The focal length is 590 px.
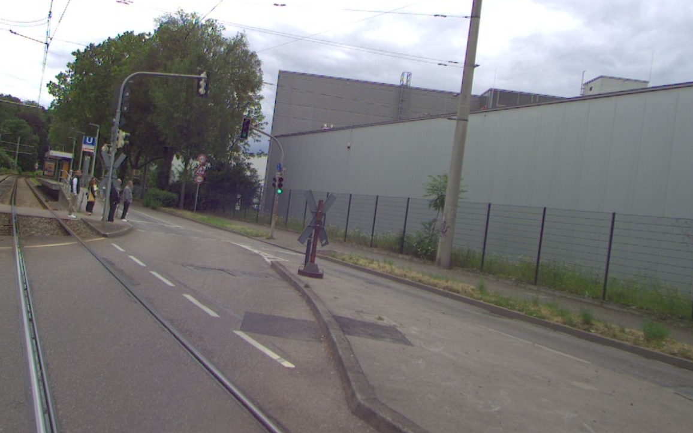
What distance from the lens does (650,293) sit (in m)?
20.5

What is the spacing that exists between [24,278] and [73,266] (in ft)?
5.30

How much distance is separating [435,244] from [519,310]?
10160mm

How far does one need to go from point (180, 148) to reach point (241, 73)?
10157 millimetres

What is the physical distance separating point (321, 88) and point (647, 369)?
42.4 metres

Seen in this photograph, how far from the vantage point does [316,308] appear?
30.5 feet

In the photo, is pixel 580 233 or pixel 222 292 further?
pixel 580 233

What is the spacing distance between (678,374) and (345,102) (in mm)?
41441

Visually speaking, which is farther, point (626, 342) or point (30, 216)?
point (30, 216)

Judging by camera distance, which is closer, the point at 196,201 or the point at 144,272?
the point at 144,272

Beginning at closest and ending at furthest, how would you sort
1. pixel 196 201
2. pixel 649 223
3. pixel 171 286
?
1. pixel 171 286
2. pixel 649 223
3. pixel 196 201

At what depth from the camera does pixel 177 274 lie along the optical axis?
11075 millimetres

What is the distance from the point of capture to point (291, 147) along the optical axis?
46242mm

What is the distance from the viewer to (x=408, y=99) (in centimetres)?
5009

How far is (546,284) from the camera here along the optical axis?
20.3 m

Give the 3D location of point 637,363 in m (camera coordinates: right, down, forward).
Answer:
(4.81, 2.36, 10.56)

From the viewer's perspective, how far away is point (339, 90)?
49844 millimetres

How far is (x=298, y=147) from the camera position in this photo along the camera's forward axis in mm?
45189

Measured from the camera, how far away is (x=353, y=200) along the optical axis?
3741 centimetres

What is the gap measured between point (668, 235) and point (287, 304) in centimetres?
1561

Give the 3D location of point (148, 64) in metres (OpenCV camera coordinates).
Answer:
(-17.42, -12.92, 50.21)

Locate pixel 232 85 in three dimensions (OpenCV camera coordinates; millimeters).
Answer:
(-9835, -10839, 49985)

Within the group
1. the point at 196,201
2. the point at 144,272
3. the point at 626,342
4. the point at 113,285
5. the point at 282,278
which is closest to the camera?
the point at 113,285
